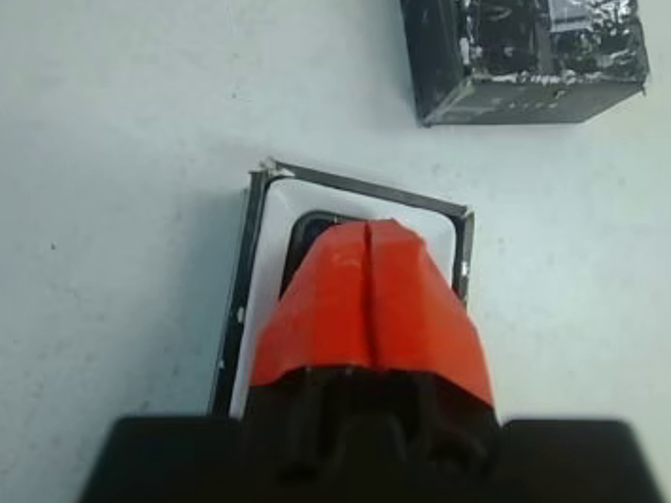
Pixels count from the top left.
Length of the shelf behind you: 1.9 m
Depth reading at the box at (246, 292)?
Answer: Around 10.8 cm.
Looking at this photo, what's the depth of the point at (50, 409)?
Answer: Around 11.5 cm.
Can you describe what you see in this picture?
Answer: Your gripper, with its red-orange fingers, is reaching over a black-edged box with a white lining and a dark item inside, while another scuffed black box sits nearby on a pale surface.
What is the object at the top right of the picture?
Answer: A worn black box
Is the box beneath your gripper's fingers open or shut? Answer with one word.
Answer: Open
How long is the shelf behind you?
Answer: 1.9 m
